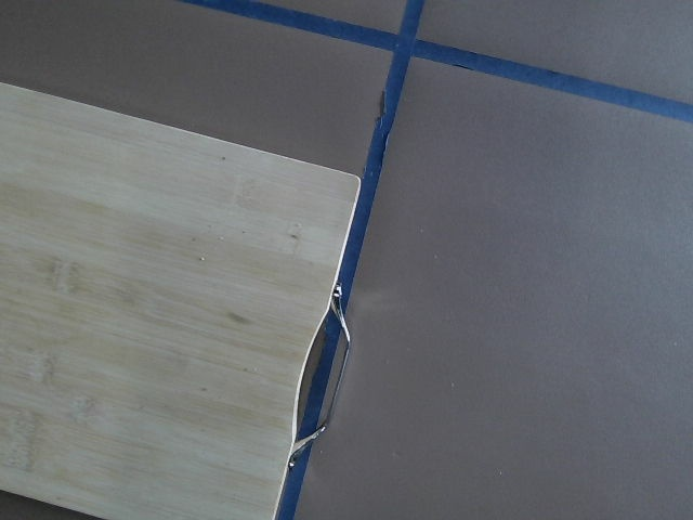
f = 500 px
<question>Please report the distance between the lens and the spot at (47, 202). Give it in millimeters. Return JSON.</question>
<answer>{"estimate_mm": 301}</answer>
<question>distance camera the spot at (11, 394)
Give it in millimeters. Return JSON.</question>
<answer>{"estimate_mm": 307}</answer>
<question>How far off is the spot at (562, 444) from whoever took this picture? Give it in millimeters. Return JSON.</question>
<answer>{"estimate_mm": 311}</answer>
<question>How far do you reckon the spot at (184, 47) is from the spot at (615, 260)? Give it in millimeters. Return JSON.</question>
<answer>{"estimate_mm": 294}</answer>
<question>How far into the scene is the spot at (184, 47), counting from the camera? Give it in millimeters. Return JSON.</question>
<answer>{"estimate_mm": 307}</answer>
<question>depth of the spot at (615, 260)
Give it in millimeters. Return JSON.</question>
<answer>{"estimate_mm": 306}</answer>
